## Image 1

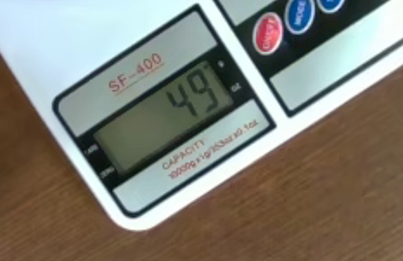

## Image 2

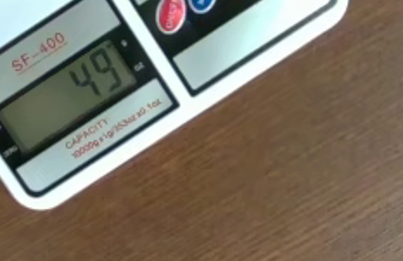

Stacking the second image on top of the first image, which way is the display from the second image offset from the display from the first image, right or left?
left
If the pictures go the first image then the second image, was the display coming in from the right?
yes
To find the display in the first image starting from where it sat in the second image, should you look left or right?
right
